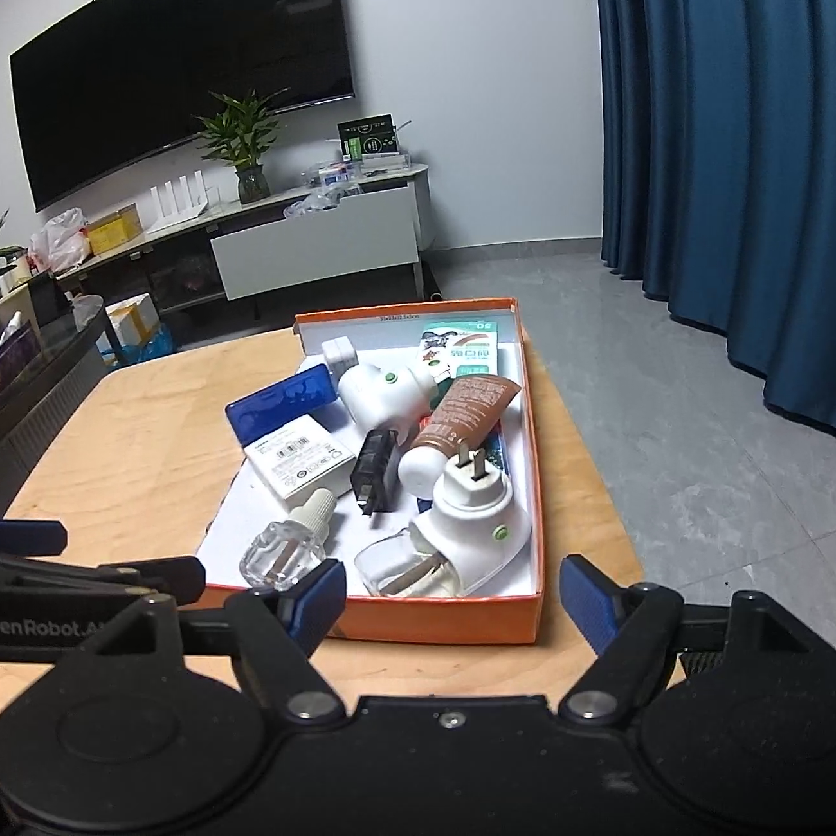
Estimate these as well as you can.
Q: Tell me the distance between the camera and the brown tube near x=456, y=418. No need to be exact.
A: Approx. 12 inches.
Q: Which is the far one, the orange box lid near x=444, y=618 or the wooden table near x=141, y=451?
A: The wooden table.
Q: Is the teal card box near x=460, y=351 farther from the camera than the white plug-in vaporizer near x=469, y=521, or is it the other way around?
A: The teal card box.
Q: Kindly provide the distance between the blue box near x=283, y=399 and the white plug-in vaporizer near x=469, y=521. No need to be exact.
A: Approx. 8 inches.
